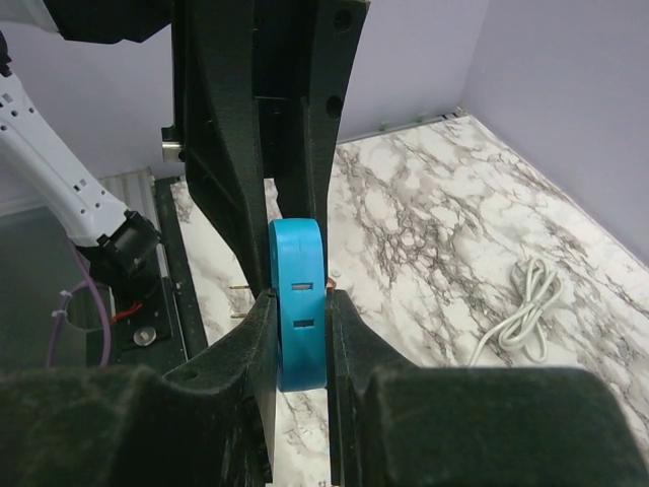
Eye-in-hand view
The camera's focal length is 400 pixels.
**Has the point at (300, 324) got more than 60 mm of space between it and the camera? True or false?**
true

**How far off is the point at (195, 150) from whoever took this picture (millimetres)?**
Roughly 181 mm from the viewpoint.

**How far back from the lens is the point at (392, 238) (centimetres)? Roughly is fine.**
I'd estimate 69 cm.

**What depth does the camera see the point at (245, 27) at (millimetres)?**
Around 139 mm.

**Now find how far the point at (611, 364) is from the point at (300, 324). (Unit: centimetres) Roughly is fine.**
They're about 60 cm apart.

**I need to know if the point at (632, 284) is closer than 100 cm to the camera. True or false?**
true

